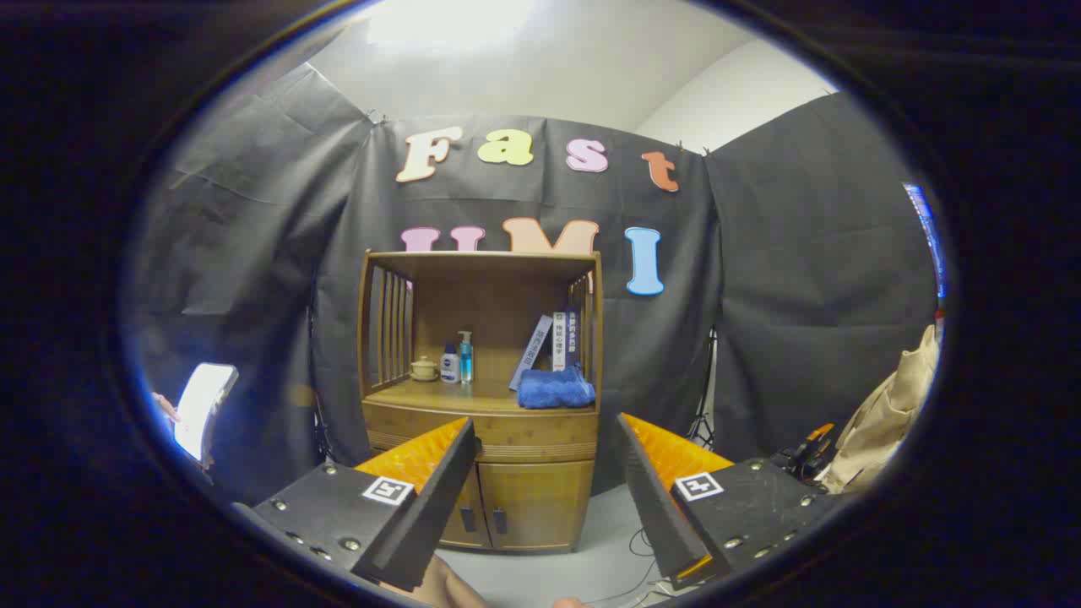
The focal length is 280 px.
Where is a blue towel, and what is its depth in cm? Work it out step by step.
Location: (550, 389)
Edge pixels: (519, 387), (591, 385)
Apparent span = √((591 − 519)² + (387 − 385)²) = 72 px
Physical span ≈ 16.0 cm
Distance = focal length × physical span / apparent span = 280 × 16.0 / 72 = 62.2 cm
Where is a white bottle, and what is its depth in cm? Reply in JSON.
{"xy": [448, 364], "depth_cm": 81.9}
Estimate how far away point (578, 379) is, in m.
0.65
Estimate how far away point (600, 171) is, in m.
1.06
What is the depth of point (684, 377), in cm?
104.0
